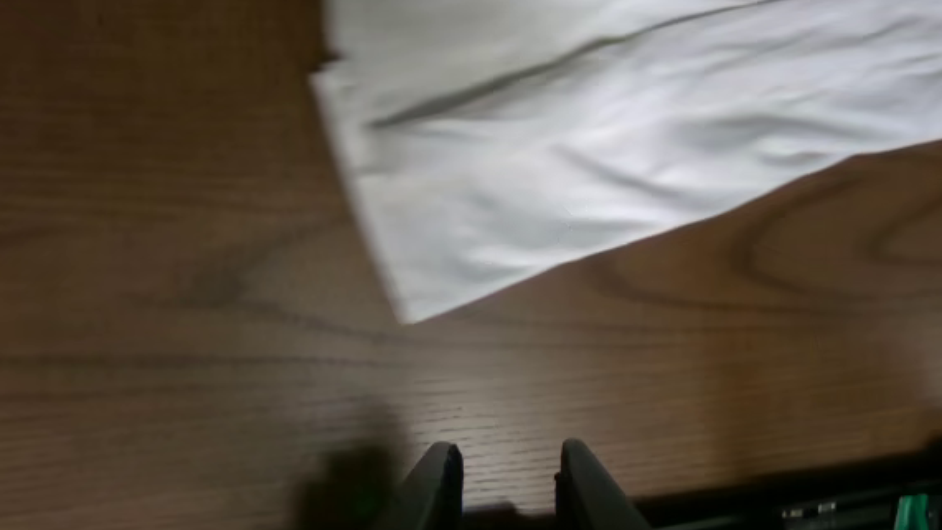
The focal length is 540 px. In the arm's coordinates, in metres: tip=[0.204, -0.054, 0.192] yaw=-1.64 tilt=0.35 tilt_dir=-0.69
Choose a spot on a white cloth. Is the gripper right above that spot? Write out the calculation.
White cloth: pixel (543, 142)
Spot straight below the gripper: (418, 279)
Offset right in the image ≈ 0.064 m
Offset up in the image ≈ 0.072 m
Image right, in the arm's axes = (cos(yaw), sin(yaw)) = (cos(-1.64), sin(-1.64)) = (-0.069, -0.998)
Image up, in the arm's axes = (-sin(yaw), cos(yaw)) = (0.998, -0.069)
Move = offset right × image right + offset up × image up = 0.064 × (-0.069, -0.998) + 0.072 × (0.998, -0.069) = (0.067, -0.069) m
New position = tip + move = (0.204, -0.054) + (0.067, -0.069) = (0.271, -0.123) m
Distance to move = √(0.067² + (-0.069)²) = 0.096 m
Lined up (within 0.02 m)? 0.096 ≥ 0.02, so no
